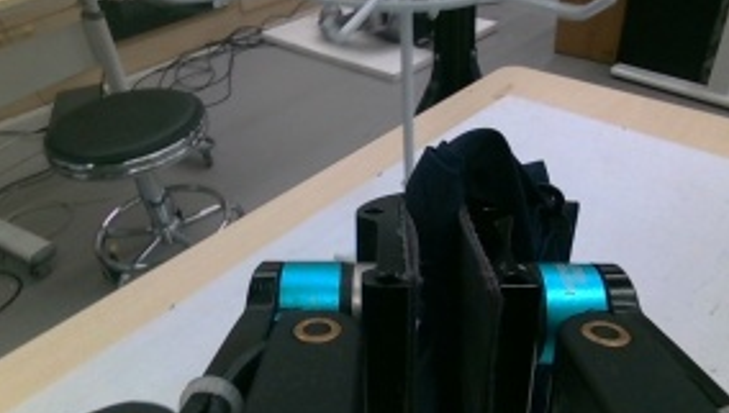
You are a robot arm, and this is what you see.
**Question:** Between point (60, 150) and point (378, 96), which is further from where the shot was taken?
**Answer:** point (378, 96)

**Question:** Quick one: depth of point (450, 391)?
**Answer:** 0.08m

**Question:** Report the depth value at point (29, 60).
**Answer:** 1.62m

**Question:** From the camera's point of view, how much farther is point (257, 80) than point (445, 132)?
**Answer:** 1.76m

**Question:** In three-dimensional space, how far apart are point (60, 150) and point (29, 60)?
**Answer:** 0.74m

